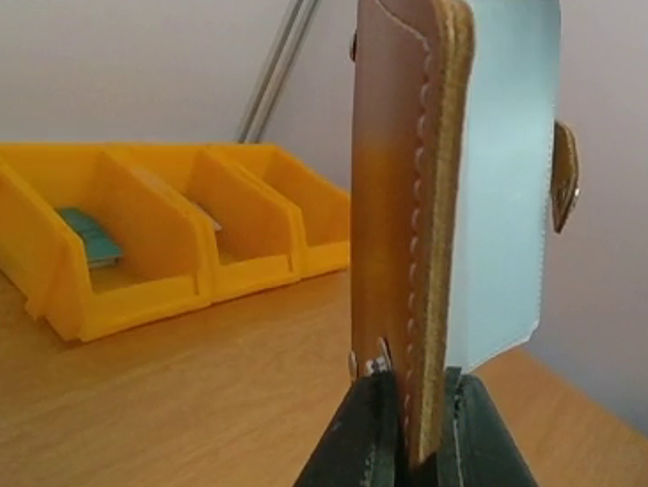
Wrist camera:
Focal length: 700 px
How far is the spot at 164,45 from where the picture was taken?
32.7 inches
depth from camera for the spot at 126,484
17.3 inches
What's the camera's distance to the spot at 446,423?
3.1 inches
Can you tell how far the spot at 48,173 is from the camera?
24.1 inches
What is the direct line distance between the spot at 48,173 and the spot at 176,420?
9.8 inches
Does the spot at 176,420 sit beyond the 10 inches mark from the camera? Return a boolean.
True
